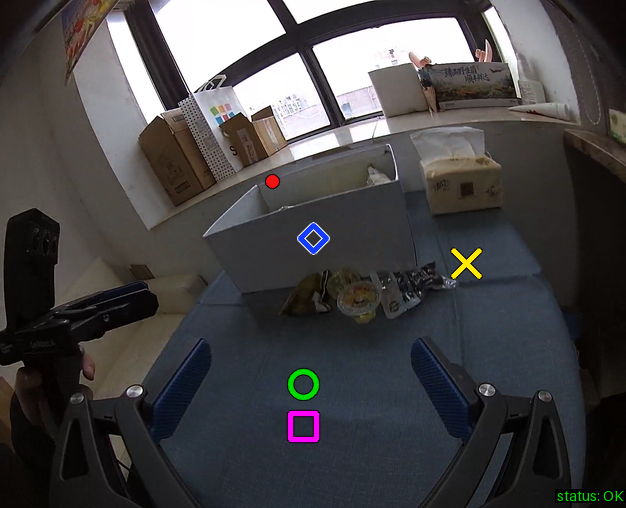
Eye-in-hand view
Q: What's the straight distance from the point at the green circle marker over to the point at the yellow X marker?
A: 24 cm
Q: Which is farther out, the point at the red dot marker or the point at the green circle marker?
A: the point at the red dot marker
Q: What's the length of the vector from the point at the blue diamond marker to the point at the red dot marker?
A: 25 cm
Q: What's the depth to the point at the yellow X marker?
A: 25 cm
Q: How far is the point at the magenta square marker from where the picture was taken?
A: 19 cm
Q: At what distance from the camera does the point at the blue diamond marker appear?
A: 29 cm
